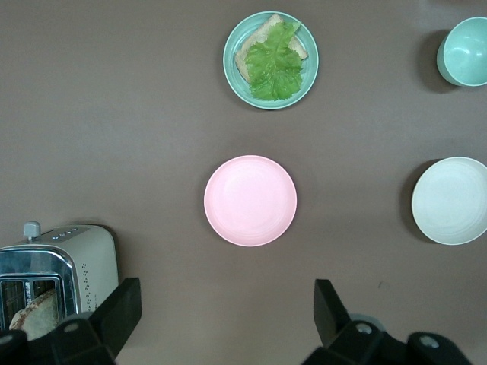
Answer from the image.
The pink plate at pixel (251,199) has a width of 19.9 cm.
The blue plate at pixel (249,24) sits 61.6 cm from the camera.
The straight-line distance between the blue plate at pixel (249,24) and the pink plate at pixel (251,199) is 37.1 cm.
